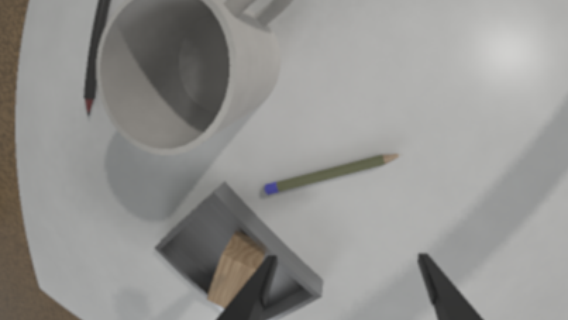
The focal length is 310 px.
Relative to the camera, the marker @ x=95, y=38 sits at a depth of 216 millimeters.
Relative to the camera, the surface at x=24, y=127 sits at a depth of 279 millimeters.
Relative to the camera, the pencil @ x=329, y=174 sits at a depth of 216 millimeters.
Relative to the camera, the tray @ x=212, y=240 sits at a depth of 261 millimeters.
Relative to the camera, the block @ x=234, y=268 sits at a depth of 221 millimeters.
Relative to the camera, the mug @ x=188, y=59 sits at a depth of 213 millimeters.
